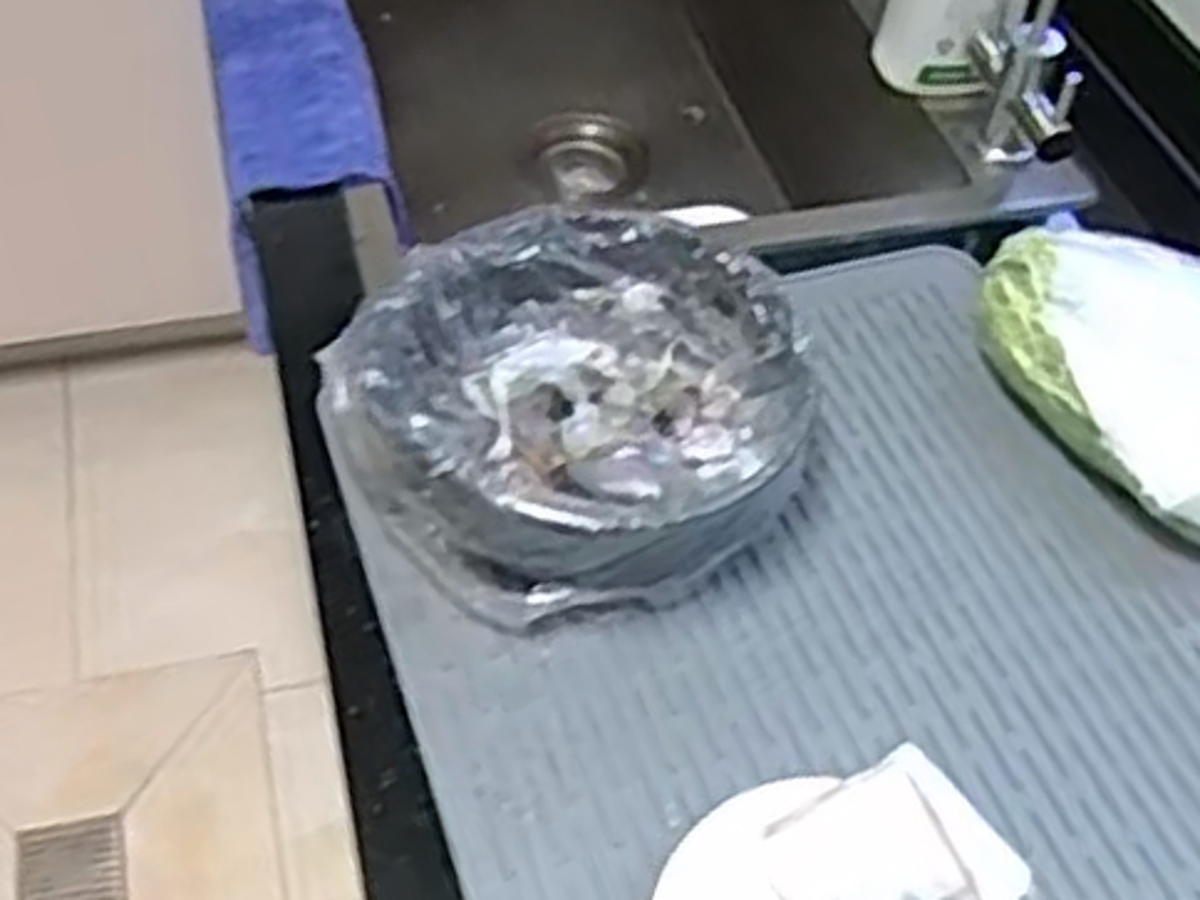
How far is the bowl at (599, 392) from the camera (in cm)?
76.2
